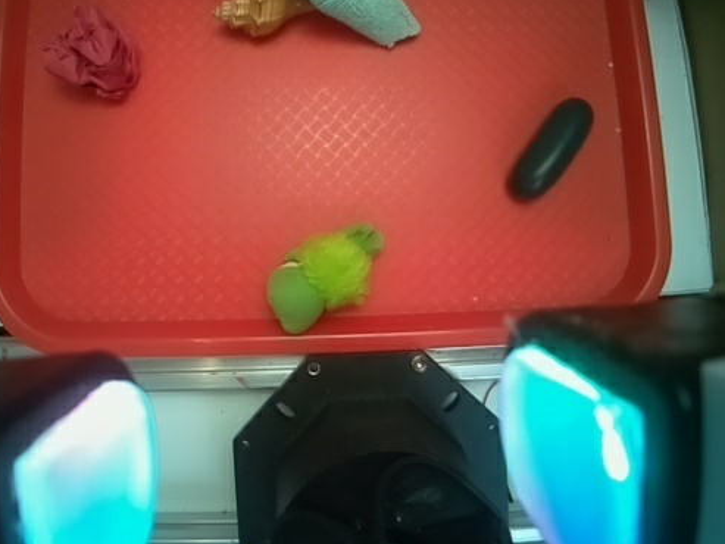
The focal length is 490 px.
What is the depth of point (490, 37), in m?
0.301
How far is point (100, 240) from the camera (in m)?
0.284
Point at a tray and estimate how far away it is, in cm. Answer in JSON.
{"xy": [181, 296], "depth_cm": 28.2}
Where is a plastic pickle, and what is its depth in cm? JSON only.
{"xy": [550, 147], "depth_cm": 27.6}
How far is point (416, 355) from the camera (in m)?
0.264
